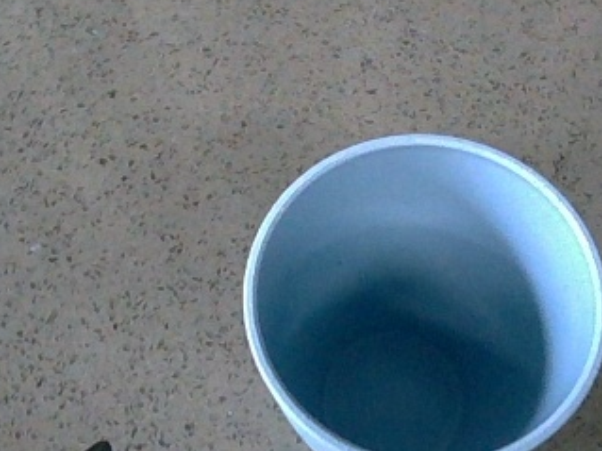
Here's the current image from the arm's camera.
When pixel (401,72) and pixel (225,446) are compared by distance to the camera, the closer is pixel (225,446).
Along the camera's viewing axis, pixel (504,170) is seventeen centimetres out.
Pixel (140,419) is at a depth of twenty-five centimetres.
